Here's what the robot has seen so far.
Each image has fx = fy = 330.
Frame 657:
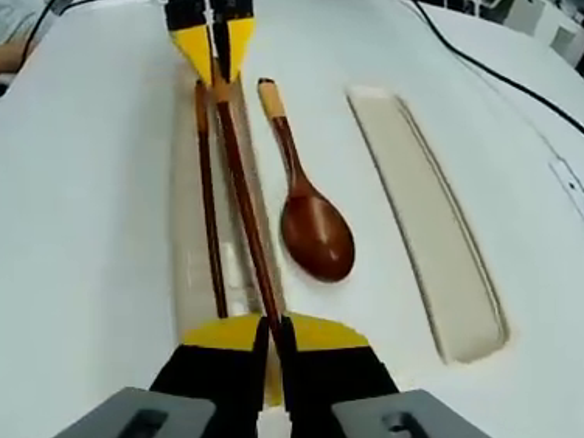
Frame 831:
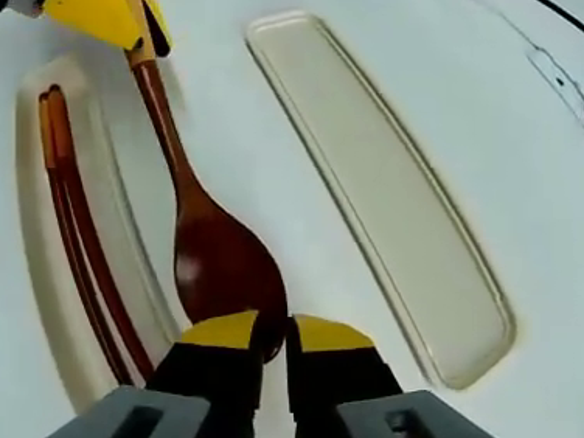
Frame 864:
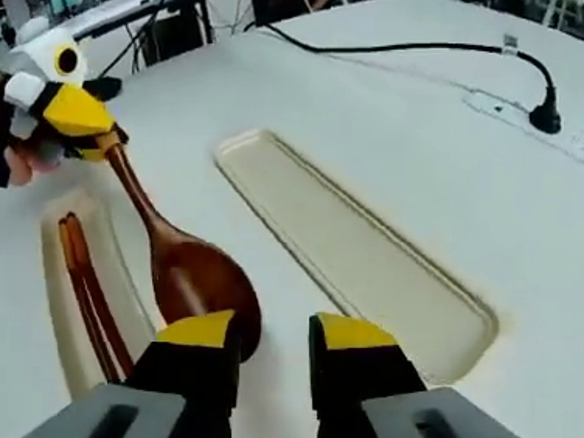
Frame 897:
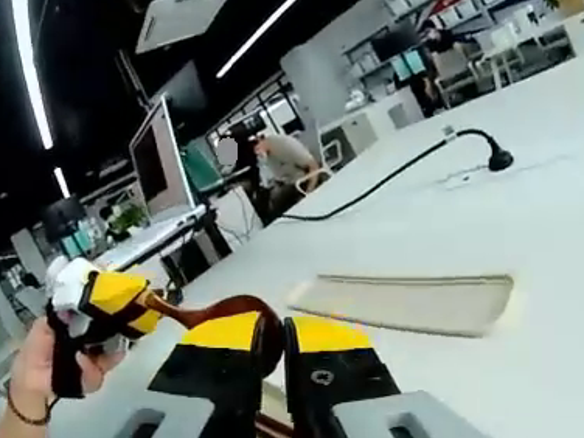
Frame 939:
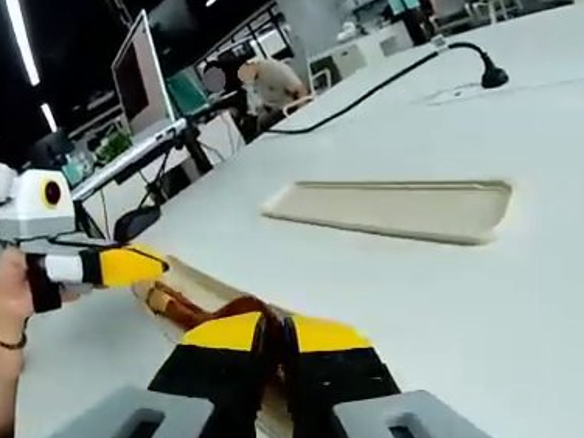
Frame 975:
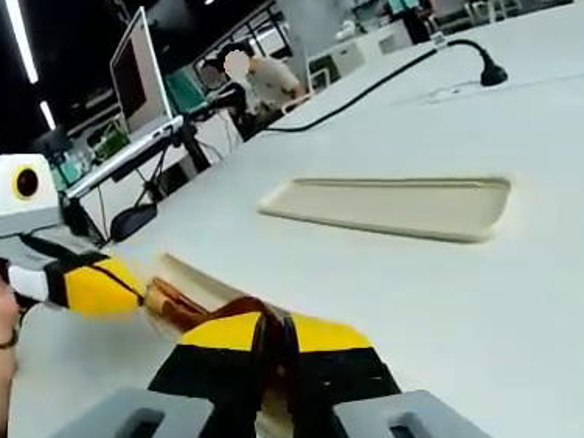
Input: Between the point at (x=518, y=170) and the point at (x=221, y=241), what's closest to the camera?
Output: The closer one is the point at (x=518, y=170).
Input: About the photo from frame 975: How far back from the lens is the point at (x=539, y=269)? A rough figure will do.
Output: It's 0.12 metres away.
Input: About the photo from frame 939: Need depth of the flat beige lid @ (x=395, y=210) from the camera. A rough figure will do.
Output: It's 0.23 metres away.
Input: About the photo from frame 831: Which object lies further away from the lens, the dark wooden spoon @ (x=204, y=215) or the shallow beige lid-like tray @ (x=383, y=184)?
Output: The shallow beige lid-like tray, I'd say.
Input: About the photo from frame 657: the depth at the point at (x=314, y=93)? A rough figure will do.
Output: It's roughly 0.27 metres from the lens.
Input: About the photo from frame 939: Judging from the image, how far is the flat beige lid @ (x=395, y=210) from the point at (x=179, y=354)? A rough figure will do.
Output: My estimate is 0.19 metres.
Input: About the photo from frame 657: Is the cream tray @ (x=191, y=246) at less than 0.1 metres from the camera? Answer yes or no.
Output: no
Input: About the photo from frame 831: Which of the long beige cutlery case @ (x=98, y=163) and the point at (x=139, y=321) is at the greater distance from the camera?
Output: The long beige cutlery case @ (x=98, y=163) sits farther back.
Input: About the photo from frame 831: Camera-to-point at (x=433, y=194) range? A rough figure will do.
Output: 0.16 metres.
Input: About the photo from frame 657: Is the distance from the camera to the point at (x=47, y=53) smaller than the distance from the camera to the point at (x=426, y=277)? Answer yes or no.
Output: no
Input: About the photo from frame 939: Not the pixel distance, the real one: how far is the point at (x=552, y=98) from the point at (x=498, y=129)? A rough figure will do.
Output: Estimated: 0.08 metres.
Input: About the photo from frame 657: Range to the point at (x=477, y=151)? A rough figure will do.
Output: 0.27 metres, roughly.
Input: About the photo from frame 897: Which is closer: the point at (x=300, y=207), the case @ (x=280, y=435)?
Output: The case @ (x=280, y=435) sits closer.
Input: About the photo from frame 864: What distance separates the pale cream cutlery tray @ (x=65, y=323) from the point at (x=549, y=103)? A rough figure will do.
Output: Looks like 0.42 metres.
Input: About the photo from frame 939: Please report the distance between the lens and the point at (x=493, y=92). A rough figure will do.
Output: I'd estimate 0.31 metres.
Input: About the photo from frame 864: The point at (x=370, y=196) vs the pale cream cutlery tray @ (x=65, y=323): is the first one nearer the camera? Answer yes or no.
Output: no
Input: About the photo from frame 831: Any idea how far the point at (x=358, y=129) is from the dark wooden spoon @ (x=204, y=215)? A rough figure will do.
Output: Best guess: 0.09 metres.
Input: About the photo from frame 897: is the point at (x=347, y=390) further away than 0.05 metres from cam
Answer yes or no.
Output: yes
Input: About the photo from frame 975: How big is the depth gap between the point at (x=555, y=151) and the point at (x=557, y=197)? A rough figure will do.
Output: Roughly 0.03 metres farther from the camera.
